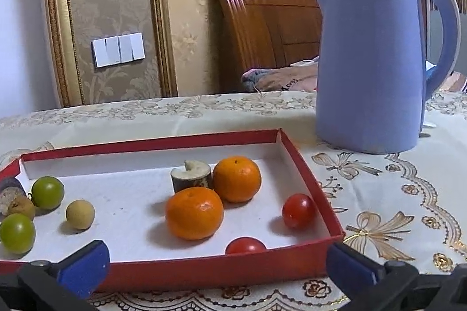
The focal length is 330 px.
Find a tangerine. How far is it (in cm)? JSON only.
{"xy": [193, 211], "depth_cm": 23.6}
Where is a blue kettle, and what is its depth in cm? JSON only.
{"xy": [375, 87], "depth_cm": 34.5}
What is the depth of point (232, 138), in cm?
35.8
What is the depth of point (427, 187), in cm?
28.3
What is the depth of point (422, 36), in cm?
33.3
